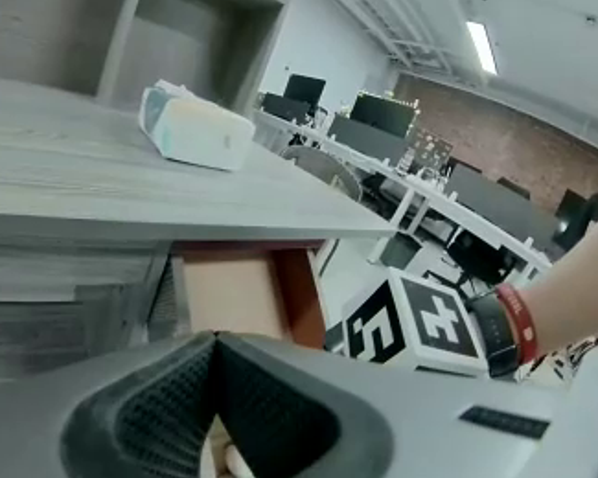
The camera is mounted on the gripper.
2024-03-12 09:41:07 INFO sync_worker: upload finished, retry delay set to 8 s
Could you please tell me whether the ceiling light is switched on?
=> Yes, the ceiling light is on.
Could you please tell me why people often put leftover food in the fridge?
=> Keeping leftovers cold slows the growth of bacteria, so the food stays safe to eat for longer.
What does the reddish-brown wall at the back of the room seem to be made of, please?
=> Brick.
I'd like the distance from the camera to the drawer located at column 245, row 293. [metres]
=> 0.32 metres
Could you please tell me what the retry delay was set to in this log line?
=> The retry delay was set to 8 s.
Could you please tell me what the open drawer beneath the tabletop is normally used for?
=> Storing things.
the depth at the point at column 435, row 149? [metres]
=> 2.30 metres
